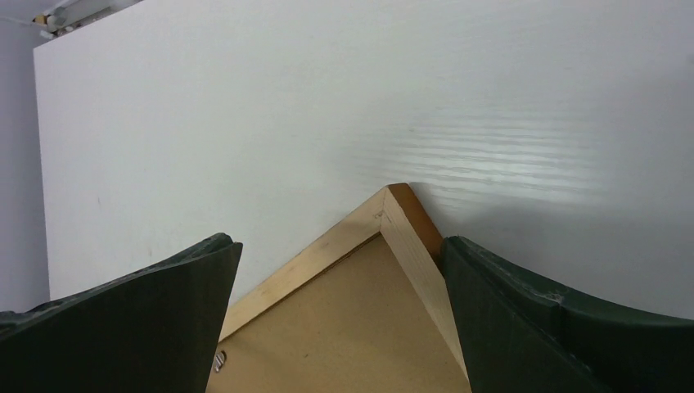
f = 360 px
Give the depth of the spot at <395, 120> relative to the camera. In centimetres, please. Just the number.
17.2

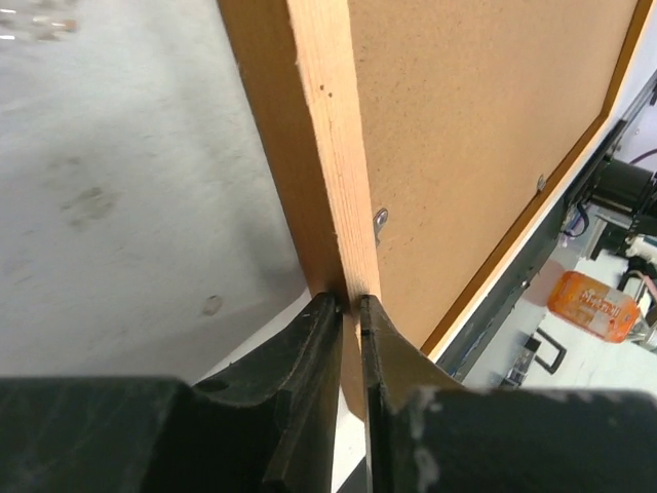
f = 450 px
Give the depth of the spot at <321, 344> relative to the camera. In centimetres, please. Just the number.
10.7

